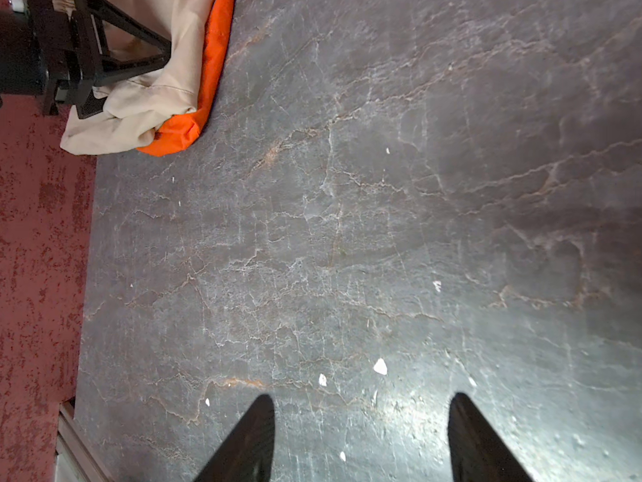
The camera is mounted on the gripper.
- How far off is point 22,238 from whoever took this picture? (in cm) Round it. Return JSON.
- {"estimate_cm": 54}
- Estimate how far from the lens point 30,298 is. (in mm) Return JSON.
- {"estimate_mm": 553}
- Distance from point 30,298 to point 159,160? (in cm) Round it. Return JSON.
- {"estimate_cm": 34}
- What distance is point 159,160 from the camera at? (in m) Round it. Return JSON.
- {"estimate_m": 0.40}
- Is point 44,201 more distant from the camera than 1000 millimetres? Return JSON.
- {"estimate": false}
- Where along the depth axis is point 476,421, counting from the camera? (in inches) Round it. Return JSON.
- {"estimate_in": 3}
